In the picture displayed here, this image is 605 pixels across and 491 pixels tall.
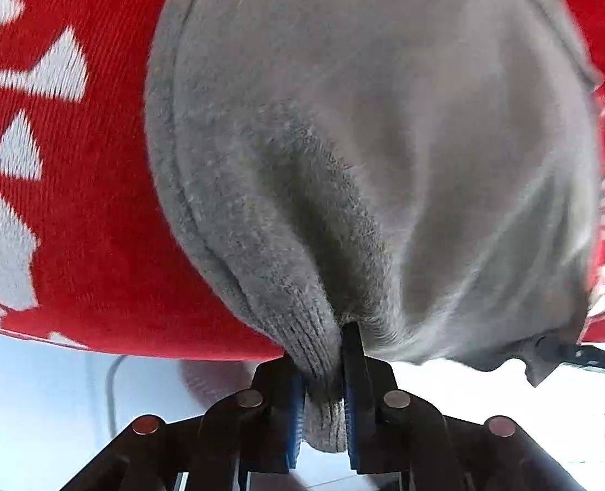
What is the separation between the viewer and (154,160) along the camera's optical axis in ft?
0.319

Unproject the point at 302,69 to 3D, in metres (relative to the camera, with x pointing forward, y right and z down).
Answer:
(0.107, -0.001, -0.062)

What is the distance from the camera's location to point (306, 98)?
0.357 ft

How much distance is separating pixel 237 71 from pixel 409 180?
83 mm

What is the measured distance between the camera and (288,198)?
10.7 centimetres

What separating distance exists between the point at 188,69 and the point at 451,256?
0.142m

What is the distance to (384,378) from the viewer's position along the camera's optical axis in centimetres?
8.9

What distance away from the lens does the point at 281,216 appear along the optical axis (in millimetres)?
104

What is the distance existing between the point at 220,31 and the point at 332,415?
135 millimetres

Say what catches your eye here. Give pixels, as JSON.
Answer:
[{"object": "grey knit garment", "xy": [377, 119]}]

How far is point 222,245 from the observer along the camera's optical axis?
99mm

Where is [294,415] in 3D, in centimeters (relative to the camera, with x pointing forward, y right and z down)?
(7.9, -0.3, 4.3)

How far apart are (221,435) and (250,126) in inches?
3.42

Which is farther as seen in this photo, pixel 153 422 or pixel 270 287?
pixel 270 287

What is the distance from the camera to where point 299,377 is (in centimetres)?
9.6

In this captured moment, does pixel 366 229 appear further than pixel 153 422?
Yes

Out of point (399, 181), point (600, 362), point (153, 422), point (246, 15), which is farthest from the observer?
point (600, 362)

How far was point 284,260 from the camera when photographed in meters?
0.100
